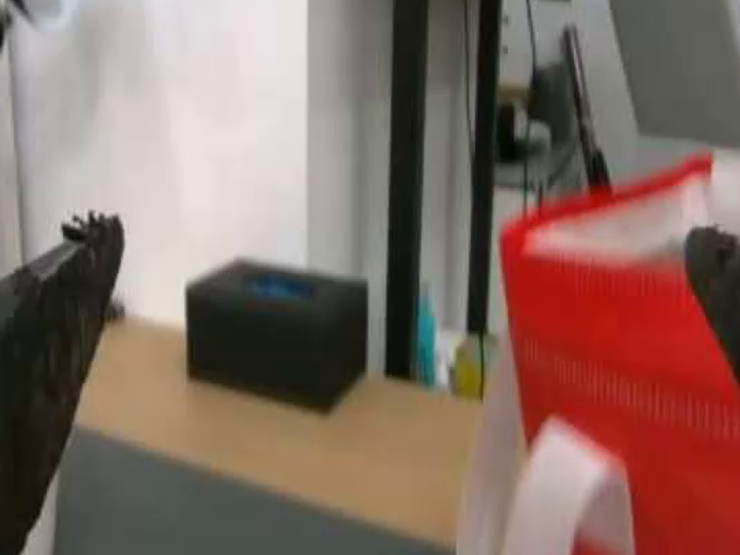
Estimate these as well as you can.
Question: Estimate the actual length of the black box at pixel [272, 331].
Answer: around 22.5 centimetres

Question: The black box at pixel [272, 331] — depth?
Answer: around 78.5 centimetres

